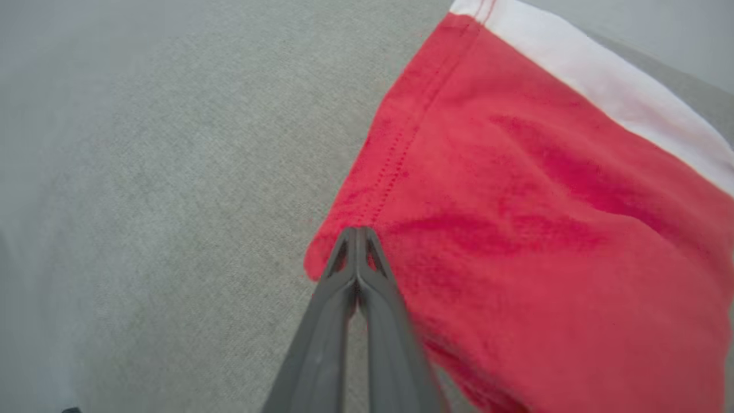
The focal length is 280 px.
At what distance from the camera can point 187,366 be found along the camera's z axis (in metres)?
0.14

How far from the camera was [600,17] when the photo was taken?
0.725 feet

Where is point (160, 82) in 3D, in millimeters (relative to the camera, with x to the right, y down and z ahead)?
(-171, -118, 225)

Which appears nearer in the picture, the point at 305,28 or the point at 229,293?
the point at 229,293

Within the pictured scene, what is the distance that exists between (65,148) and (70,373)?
18.0 centimetres

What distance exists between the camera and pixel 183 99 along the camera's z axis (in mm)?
211

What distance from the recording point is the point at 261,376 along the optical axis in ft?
0.44

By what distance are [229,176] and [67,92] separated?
232 millimetres

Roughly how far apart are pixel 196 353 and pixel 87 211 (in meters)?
0.14

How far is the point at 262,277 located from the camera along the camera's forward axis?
149 millimetres

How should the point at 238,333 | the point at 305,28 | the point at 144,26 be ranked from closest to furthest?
1. the point at 238,333
2. the point at 305,28
3. the point at 144,26

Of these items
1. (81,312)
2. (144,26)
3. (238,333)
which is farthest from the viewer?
(144,26)

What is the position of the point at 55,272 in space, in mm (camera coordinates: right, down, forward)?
(-217, 33, 184)

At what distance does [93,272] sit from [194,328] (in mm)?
93

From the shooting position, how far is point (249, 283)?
0.490 ft

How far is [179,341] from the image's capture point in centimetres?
14.7

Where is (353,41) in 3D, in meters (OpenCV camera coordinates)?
(-0.011, -0.145, 0.217)

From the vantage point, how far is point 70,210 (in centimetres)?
19.6

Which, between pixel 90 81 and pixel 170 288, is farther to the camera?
pixel 90 81

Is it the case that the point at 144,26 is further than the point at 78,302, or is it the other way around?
the point at 144,26

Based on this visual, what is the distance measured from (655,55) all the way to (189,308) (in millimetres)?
367

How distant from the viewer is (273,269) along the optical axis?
14.9 centimetres

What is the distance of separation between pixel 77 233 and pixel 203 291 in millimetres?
123
